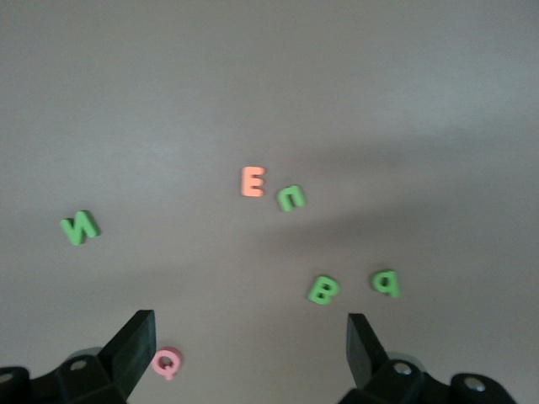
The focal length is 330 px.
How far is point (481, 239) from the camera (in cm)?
36.5
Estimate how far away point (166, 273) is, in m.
0.370
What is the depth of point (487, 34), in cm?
33.3
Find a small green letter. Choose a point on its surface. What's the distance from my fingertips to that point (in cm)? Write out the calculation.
Where the fingertips would meet: pixel (251, 328), depth ≈ 16.4 cm
Small green letter: pixel (324, 288), depth ≈ 36.9 cm
Ahead = object depth - fingertip depth = 36.9 - 16.4 = 20.5 cm
Right of the fingertips ≈ 7.0 cm
Down from the fingertips ≈ 3.1 cm
Total distance = √(ahead² + right² + down²) = √(20.5² + 7.0² + 3.1²) = 21.9 cm
